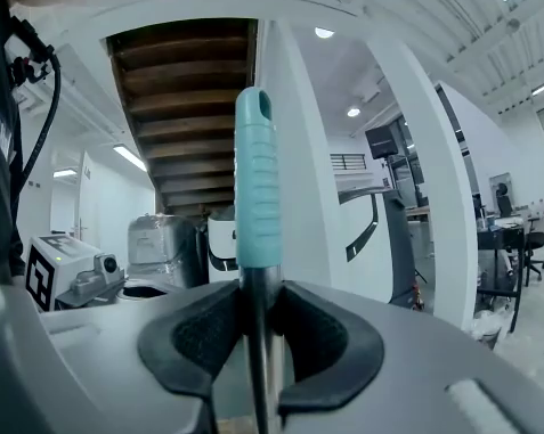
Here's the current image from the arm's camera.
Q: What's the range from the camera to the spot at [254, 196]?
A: 90 millimetres.
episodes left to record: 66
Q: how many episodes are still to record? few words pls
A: 66 episodes
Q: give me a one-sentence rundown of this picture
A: A gripper holds a tool with a teal handle and metal shaft in a white-walled workspace, with the underside of a wooden staircase overhead and desks and chairs off to the right.
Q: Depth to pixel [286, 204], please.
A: 1223 millimetres.
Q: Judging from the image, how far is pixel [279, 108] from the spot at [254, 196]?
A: 1247 millimetres.
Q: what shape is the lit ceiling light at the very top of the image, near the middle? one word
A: Round
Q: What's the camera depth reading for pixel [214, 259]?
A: 1300 millimetres.
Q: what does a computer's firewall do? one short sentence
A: It filters network traffic and blocks connections that its rules don't allow.
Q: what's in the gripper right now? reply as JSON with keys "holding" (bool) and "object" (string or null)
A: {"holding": true, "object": "teal handle with a metal shaft"}
